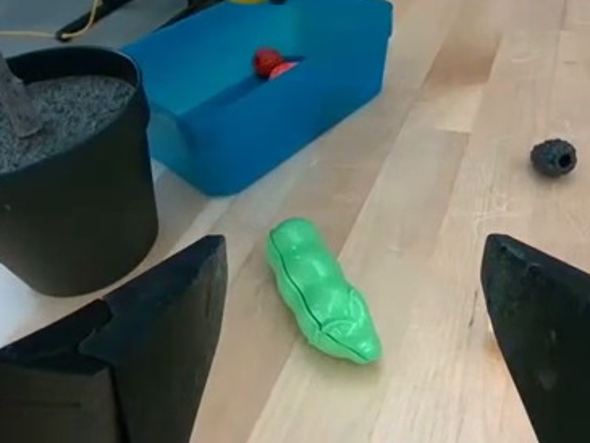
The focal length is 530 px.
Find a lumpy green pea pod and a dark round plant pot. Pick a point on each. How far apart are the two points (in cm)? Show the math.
Lumpy green pea pod: pixel (325, 303), depth: about 23.0 cm
Dark round plant pot: pixel (59, 215), depth: about 23.6 cm
Gap across the image: about 12.6 cm
Depth gap = 23.6 - 23.0 = 0.6 cm
Straight-line distance = sqrt(gap across the image^2 + depth gap^2) = sqrt(12.6^2 + 0.6^2) = 12.6 cm
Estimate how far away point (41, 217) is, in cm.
23.0
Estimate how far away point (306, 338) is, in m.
0.246
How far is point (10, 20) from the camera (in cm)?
293.7
